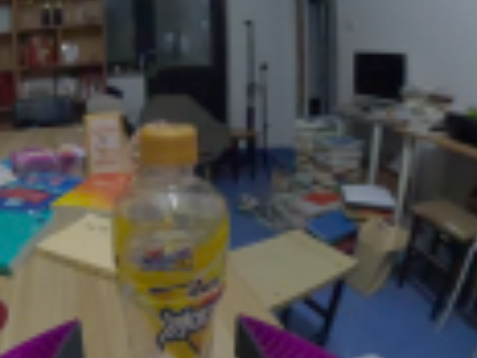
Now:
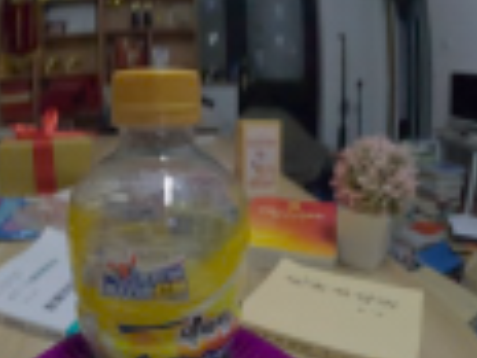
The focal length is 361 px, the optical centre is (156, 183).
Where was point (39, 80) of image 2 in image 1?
out of view
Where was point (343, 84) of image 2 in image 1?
[250, 68]
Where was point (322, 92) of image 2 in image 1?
[229, 77]
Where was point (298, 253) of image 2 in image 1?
[100, 208]
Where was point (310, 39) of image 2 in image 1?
[216, 27]
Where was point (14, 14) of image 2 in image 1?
out of view
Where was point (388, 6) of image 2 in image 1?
out of view
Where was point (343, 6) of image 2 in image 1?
out of view
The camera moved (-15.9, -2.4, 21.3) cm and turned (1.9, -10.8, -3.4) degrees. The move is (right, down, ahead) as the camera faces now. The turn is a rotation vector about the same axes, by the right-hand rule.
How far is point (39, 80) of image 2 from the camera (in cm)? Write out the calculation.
Match in image 1: out of view, so can't triangulate
Depth ≈ 301.8 cm
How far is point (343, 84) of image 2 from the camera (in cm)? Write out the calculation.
Match in image 1: (250, 68)
Lens distortion: too large to triangulate
Depth ≈ 324.9 cm
